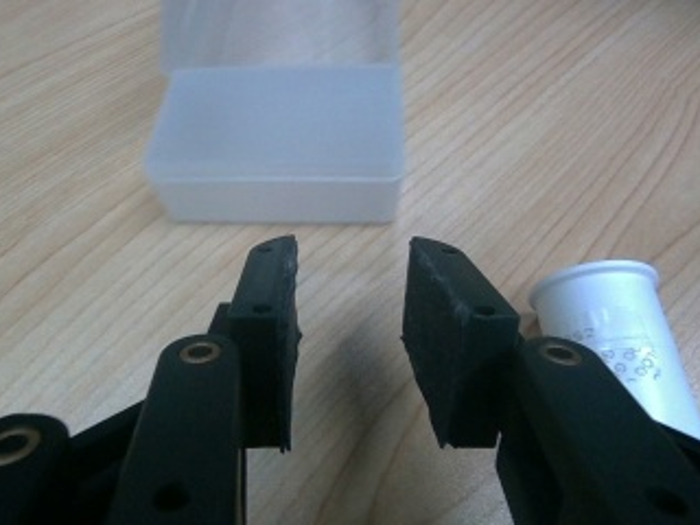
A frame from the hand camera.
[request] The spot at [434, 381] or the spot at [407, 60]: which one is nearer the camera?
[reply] the spot at [434, 381]
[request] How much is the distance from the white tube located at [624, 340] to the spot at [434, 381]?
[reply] 4.4 centimeters
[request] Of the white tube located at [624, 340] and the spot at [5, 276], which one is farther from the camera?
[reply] the spot at [5, 276]
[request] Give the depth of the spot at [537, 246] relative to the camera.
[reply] 13.9 centimeters
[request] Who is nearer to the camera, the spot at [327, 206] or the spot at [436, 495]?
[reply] the spot at [436, 495]
